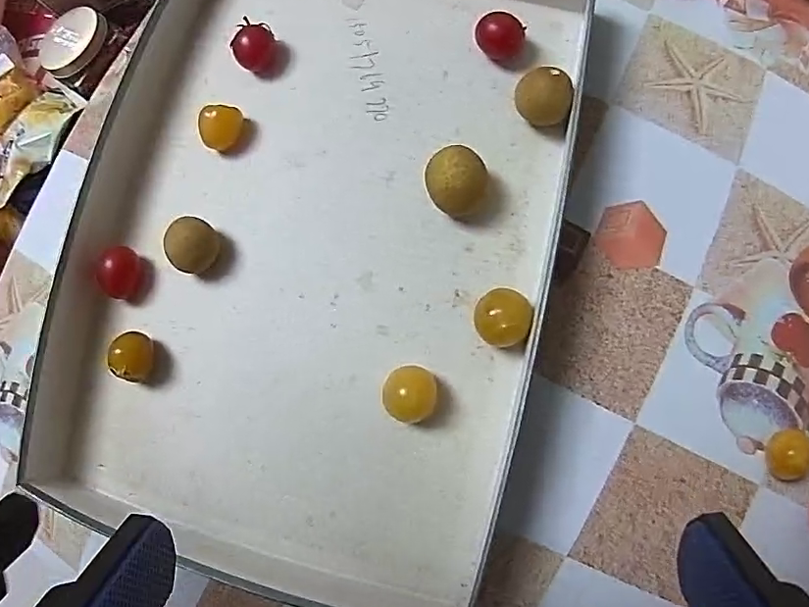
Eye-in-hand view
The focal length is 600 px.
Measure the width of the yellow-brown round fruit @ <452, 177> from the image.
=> A grasp on the yellow-brown round fruit @ <452, 177> requires a jaw opening of about 2.5 cm.
